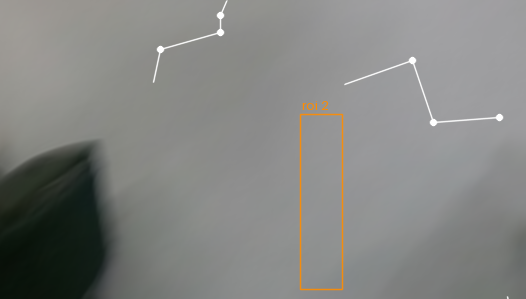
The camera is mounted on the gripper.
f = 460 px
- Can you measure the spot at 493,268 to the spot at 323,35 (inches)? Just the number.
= 2.8
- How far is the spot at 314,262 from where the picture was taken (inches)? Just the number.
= 3.7
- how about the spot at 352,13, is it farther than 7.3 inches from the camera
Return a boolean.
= False
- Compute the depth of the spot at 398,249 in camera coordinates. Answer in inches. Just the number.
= 3.7
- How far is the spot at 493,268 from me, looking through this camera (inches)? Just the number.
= 3.6
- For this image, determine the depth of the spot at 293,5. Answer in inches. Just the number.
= 5.0
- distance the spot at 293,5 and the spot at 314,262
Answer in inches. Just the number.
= 2.8
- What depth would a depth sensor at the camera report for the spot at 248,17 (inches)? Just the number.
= 4.9
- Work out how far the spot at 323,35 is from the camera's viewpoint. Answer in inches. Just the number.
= 4.8
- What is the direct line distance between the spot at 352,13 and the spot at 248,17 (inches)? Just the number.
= 1.1
